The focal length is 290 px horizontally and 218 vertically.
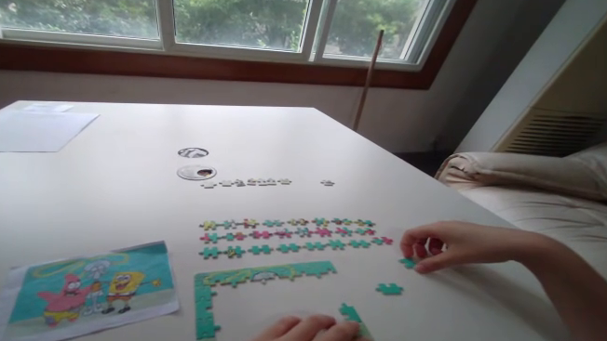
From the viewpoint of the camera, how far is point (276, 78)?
1599 millimetres

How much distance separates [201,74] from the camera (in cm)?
144.0

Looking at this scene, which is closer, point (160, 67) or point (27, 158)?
point (27, 158)

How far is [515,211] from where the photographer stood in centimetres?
131.8

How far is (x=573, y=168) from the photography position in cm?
160.8

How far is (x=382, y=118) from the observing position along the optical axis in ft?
6.771

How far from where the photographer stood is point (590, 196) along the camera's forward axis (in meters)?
1.542

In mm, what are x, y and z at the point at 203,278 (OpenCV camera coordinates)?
(-102, 147, 269)

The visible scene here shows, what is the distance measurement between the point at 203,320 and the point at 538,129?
6.638ft

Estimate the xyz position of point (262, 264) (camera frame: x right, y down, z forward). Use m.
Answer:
(-0.047, 0.138, 0.302)

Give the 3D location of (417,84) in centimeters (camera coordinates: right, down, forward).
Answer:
(70.5, -72.7, 204.8)

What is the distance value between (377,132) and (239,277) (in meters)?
1.974

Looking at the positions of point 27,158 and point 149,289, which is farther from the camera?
point 27,158

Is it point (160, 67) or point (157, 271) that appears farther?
point (160, 67)

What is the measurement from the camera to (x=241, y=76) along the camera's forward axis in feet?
5.009

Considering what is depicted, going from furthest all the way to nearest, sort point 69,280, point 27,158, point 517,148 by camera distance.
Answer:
point 517,148, point 27,158, point 69,280

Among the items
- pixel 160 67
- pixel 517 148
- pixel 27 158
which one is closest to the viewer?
pixel 27 158

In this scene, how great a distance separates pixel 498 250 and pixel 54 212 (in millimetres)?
1403

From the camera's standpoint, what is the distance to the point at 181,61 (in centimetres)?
136.8

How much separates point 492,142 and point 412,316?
72.86 inches

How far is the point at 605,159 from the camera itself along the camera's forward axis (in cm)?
159.6

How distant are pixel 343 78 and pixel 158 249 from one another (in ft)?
5.617

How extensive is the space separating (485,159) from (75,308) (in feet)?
5.401
